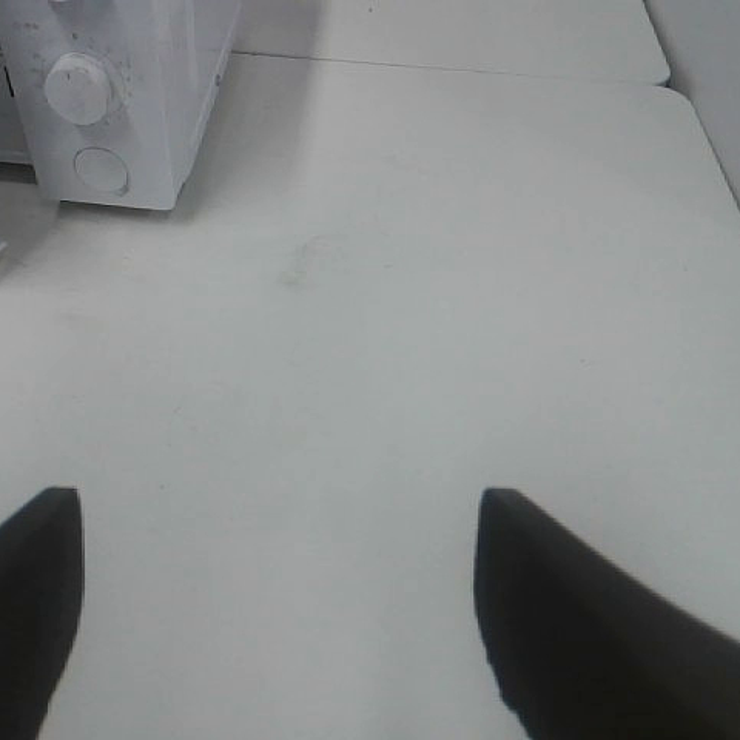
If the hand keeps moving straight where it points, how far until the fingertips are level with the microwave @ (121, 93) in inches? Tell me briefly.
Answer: The microwave @ (121, 93): 15.1 inches.
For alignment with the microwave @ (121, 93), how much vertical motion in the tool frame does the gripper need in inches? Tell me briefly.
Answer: Roughly 1.8 inches up.
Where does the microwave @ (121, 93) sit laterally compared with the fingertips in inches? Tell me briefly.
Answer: 3.5 inches to the left, roughly.
